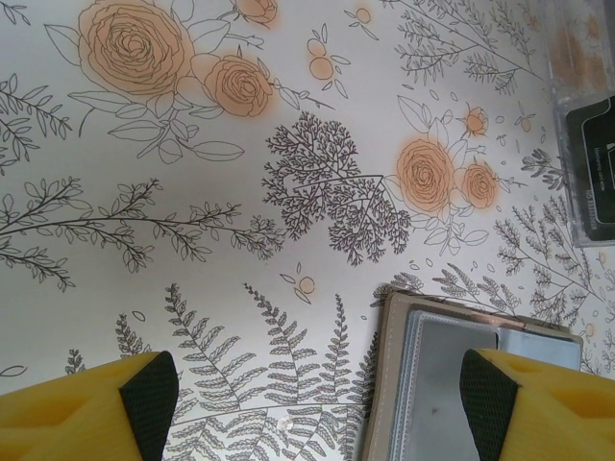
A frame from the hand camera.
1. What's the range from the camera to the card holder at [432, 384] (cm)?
Roughly 17.7cm
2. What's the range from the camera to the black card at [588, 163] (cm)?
Roughly 25.5cm
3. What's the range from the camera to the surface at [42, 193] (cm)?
Roughly 12.5cm
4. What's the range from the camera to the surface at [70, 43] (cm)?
Roughly 13.2cm
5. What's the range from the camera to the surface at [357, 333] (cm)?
Roughly 17.5cm
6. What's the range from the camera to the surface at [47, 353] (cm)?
Roughly 12.2cm
